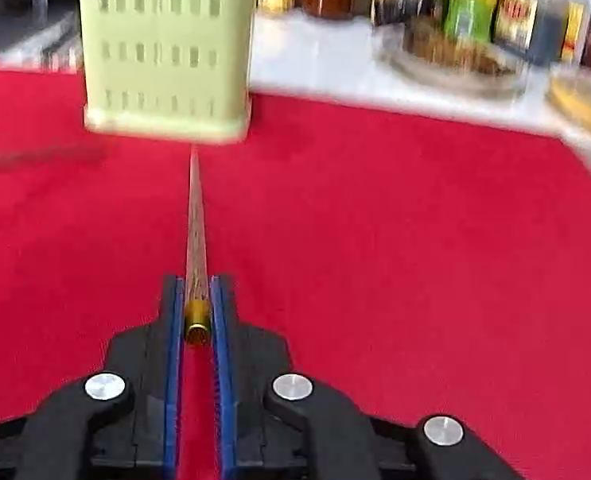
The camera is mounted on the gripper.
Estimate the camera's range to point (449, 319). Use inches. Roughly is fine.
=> Point (449, 319) sits about 10 in away.
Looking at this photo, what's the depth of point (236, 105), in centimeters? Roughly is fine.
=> Estimated at 38 cm.
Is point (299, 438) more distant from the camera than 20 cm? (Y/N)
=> N
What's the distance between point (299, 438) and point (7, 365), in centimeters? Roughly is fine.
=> Around 18 cm.
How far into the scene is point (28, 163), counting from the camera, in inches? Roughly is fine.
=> Somewhere near 13 in.
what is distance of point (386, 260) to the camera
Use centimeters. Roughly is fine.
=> 30 cm, roughly.
